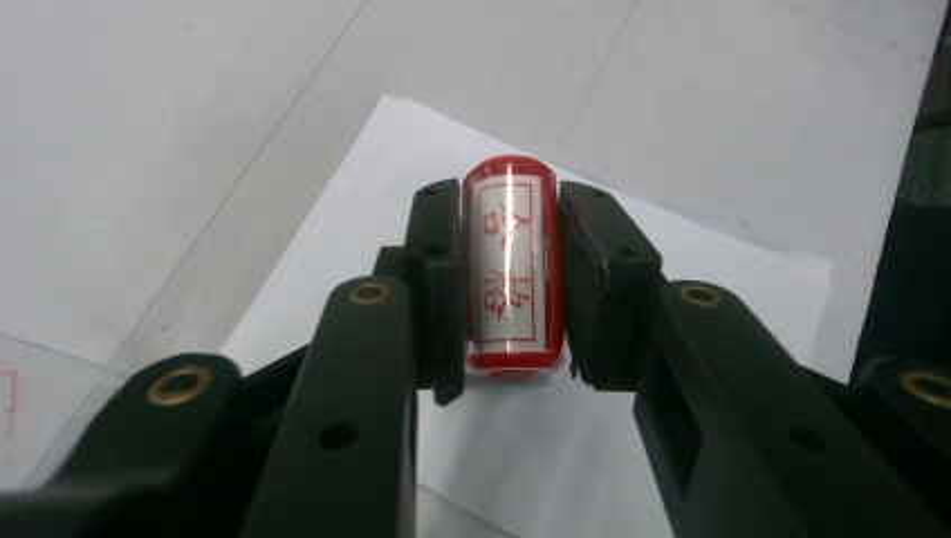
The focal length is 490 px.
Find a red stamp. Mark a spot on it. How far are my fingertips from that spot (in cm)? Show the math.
Where the fingertips would meet: at (497, 248), depth ~ 10.8 cm
Red stamp: at (510, 270), depth ~ 10.4 cm
Ahead = object depth - fingertip depth = 10.4 - 10.8 = -0.4 cm
Right of the fingertips ~ 0.3 cm
Down from the fingertips ~ 0.5 cm
Total distance = sqrt(ahead**2 + right**2 + down**2) = sqrt((-0.4)**2 + 0.3**2 + 0.5**2) = 0.7 cm
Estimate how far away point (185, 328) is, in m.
0.147
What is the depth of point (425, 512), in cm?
13.1
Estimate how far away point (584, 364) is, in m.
0.093
